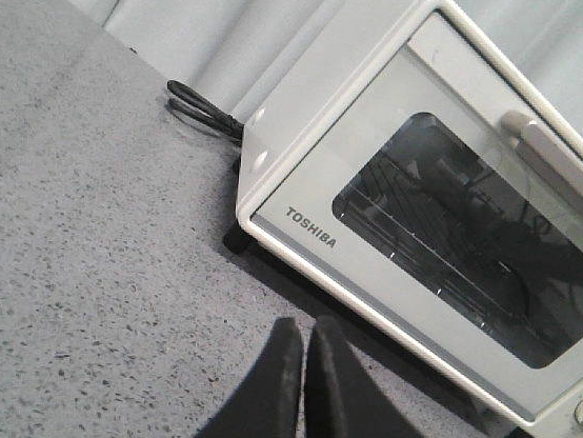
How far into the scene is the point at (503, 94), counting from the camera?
The point at (503, 94) sits about 30.8 cm away.
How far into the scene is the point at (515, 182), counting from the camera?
The point at (515, 182) sits about 33.8 cm away.
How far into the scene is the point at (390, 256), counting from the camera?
The point at (390, 256) sits about 35.3 cm away.
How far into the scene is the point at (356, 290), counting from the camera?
The point at (356, 290) sits about 35.7 cm away.
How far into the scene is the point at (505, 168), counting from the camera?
The point at (505, 168) sits about 33.4 cm away.
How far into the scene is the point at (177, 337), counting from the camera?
The point at (177, 337) sits about 25.7 cm away.
